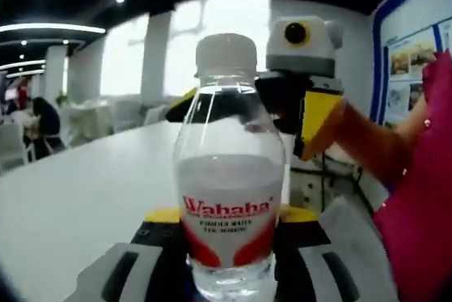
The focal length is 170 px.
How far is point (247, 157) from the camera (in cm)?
6.9
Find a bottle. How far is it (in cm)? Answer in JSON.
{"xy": [230, 164], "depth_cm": 6.8}
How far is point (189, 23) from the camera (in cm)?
243.9
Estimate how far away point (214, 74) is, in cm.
8.3
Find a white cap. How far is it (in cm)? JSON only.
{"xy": [222, 49], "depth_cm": 7.8}
